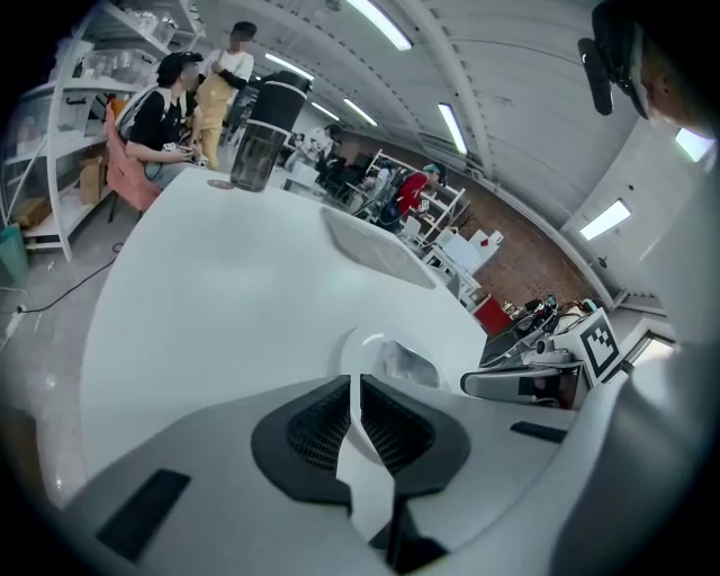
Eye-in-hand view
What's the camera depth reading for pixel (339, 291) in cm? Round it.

23

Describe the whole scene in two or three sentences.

A gripper reaches over a white table in a large workshop-like room, with a dark, see-through bottle standing near the far end. Two people are on the left beside white shelving, one seated and one standing, and more people and equipment are in the background. Long bright lights hang along the pale ceiling.

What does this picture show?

It shows a wide-angle view from a gripper over a white table in a busy indoor workspace.

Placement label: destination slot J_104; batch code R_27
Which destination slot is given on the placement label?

Slot J_104

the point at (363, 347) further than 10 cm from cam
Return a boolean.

true

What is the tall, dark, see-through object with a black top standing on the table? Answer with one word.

Bottle

